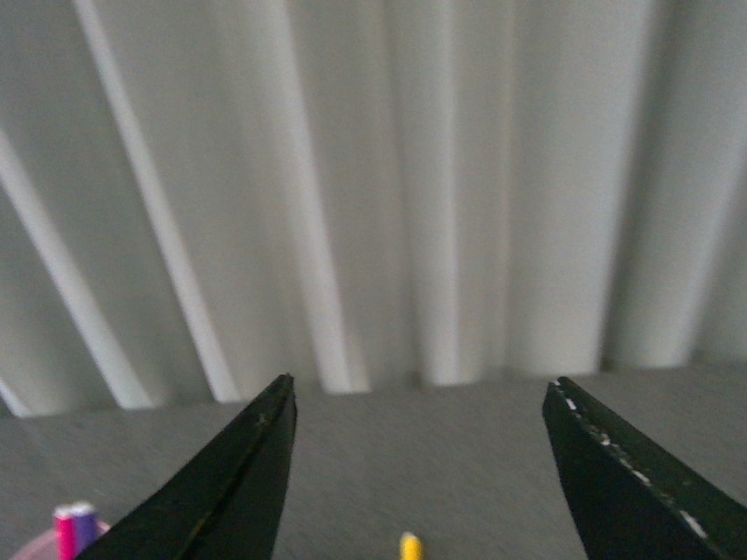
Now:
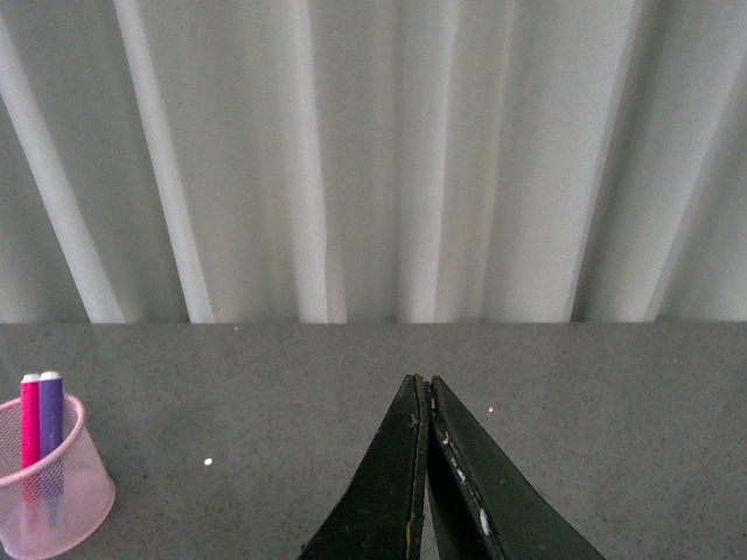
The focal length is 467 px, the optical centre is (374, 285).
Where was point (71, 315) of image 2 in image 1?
[99, 399]
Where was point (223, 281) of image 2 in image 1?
[244, 360]
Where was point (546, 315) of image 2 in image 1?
[573, 367]
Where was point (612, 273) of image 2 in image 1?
[636, 320]
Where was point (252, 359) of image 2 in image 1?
hidden
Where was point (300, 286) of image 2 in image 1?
[320, 358]
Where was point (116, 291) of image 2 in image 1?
[140, 377]
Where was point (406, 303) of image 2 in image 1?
[428, 366]
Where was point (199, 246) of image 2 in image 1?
[217, 332]
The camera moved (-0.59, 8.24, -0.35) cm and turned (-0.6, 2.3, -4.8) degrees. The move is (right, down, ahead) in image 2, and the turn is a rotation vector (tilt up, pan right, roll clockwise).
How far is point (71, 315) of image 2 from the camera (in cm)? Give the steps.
Same point in image 1: (99, 399)
Lens distortion: small
Corrected for the turn = (99, 399) rotated by (0.6, -2.3, 4.8) degrees = (65, 372)
Disparity in y = 372 - 315 = 57 px
Pixels from centre = 372 - 285 = 87 px
Depth = (focal length · move down - pixels from centre · move ahead) / disparity = (467 · 8.24 - 87 · (-0.35)) / 57 = (3848.08 - (-30.45)) / 57 = 3878.53 / 57 = 68.0 cm
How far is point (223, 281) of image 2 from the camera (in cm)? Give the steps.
Same point in image 1: (244, 360)
Lens distortion: small
Corrected for the turn = (244, 360) rotated by (0.6, -2.3, 4.8) degrees = (218, 344)
Disparity in y = 344 - 281 = 63 px
Pixels from centre = 344 - 285 = 59 px
Depth = (focal length · move down - pixels from centre · move ahead) / disparity = (467 · 8.24 - 59 · (-0.35)) / 63 = (3848.08 - (-20.65)) / 63 = 3868.73 / 63 = 61.4 cm
